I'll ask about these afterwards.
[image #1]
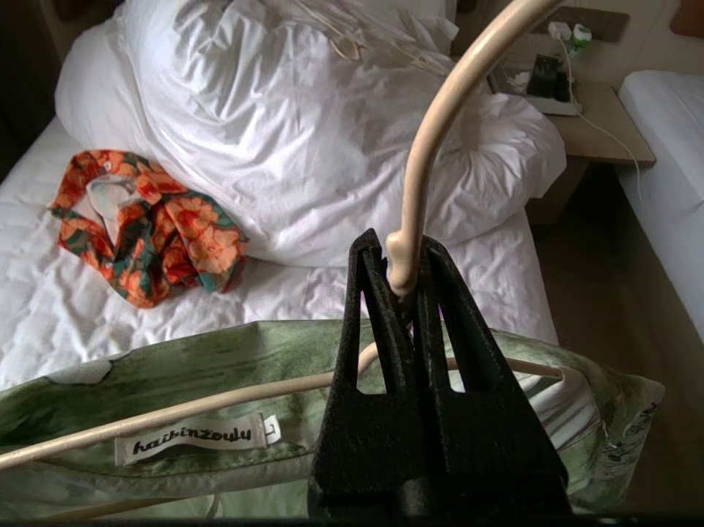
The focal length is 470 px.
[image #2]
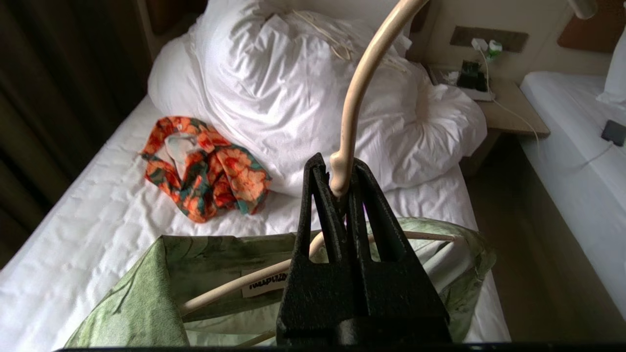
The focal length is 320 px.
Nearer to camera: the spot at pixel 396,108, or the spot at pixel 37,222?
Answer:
spot at pixel 396,108
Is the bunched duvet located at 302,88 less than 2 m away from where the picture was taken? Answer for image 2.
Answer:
yes
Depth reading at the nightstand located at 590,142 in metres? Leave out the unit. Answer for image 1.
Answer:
1.43
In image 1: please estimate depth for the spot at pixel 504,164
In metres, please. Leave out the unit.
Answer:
1.01
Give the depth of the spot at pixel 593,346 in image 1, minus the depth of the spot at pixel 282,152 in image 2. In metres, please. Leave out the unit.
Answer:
0.74
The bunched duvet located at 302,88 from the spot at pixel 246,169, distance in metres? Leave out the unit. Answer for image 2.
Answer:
0.26
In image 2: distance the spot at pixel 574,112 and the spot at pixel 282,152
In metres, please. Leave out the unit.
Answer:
1.30
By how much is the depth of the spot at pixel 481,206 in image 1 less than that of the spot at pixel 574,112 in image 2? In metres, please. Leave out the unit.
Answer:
0.35
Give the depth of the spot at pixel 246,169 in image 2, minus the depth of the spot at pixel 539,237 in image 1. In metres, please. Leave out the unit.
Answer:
-1.01
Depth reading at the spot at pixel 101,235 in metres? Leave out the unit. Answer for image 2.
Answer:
0.79
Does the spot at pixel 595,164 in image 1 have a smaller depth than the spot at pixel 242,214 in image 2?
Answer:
no
